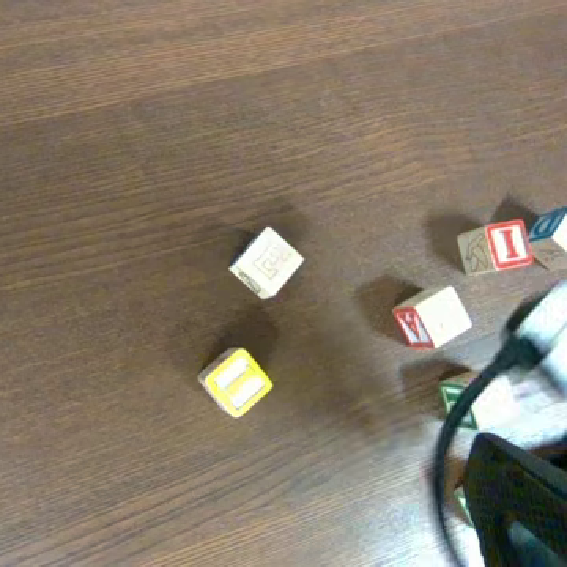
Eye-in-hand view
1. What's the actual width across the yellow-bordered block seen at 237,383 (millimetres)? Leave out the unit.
31
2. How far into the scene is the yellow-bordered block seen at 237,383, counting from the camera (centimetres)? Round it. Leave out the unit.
29
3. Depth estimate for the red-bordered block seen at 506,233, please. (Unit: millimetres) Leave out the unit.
334
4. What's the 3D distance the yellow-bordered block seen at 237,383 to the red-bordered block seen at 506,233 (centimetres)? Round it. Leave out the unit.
20
